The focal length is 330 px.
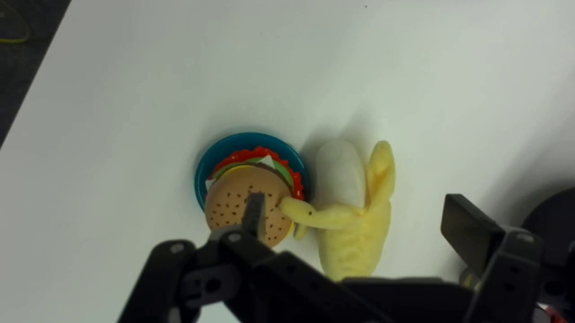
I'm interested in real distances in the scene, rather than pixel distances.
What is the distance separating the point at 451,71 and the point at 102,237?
342 mm

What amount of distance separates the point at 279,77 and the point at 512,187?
0.237 meters

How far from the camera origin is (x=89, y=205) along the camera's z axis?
29.8 cm

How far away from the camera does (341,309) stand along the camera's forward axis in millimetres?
75

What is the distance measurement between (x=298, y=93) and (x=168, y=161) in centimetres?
12.7

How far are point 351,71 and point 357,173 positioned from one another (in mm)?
83

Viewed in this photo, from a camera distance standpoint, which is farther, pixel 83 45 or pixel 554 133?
pixel 554 133

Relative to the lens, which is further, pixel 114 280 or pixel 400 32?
pixel 114 280

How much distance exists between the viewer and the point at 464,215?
0.455 ft

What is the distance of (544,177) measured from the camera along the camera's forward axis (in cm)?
30.4

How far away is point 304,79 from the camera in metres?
0.267

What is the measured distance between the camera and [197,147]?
283mm

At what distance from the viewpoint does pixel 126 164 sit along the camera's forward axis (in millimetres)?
287

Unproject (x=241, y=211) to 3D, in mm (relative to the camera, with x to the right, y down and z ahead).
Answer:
(-33, 34, 227)

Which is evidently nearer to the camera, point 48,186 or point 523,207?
point 48,186

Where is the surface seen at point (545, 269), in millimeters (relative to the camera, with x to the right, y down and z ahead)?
(85, 36, 110)

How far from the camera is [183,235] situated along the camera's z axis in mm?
311
